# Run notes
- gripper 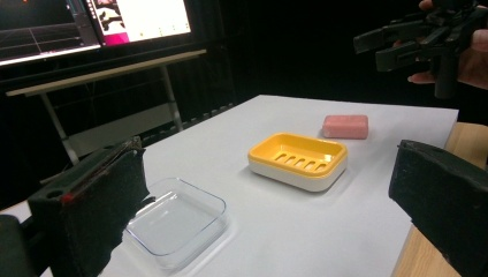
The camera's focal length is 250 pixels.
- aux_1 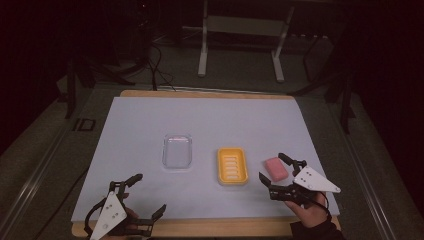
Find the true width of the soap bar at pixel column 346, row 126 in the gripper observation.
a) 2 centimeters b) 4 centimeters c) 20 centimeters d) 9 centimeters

b)

